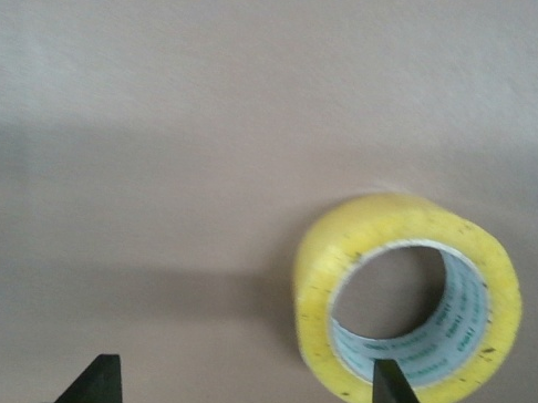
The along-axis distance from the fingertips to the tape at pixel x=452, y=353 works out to 0.06 m.
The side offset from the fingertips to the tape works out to 0.10 m to the right.
